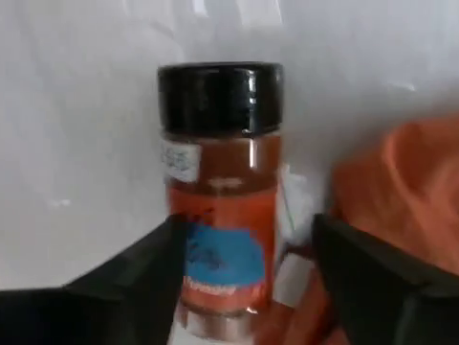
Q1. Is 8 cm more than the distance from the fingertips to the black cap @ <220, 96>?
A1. yep

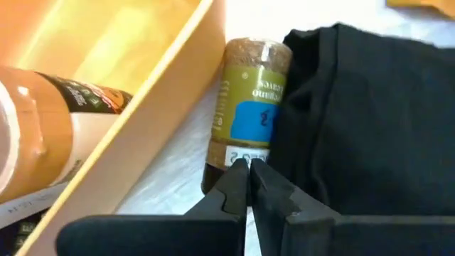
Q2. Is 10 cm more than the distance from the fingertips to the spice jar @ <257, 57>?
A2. yep

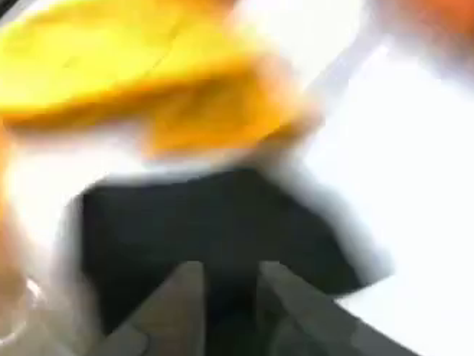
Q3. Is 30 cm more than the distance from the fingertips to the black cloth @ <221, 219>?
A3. yep

